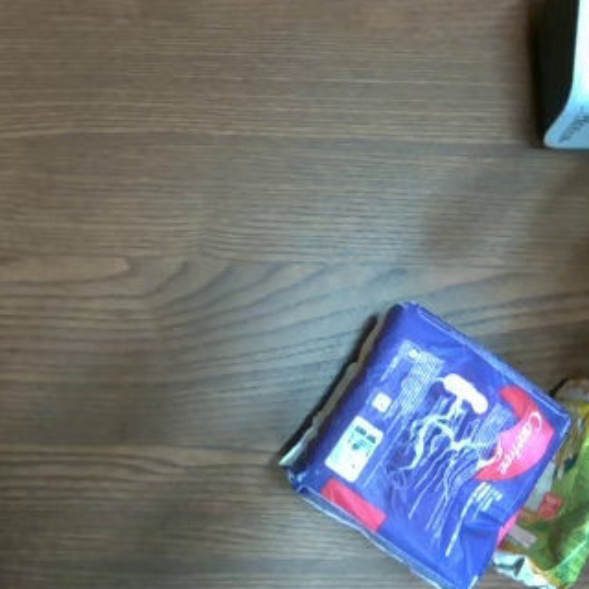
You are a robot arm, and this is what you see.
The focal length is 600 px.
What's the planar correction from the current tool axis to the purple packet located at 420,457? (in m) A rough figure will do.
0.07 right, 0.14 down
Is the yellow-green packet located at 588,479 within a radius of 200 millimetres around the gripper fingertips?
No.
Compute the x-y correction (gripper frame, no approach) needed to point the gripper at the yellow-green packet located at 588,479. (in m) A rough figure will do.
0.17 right, 0.16 down
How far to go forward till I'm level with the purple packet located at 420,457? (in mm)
199
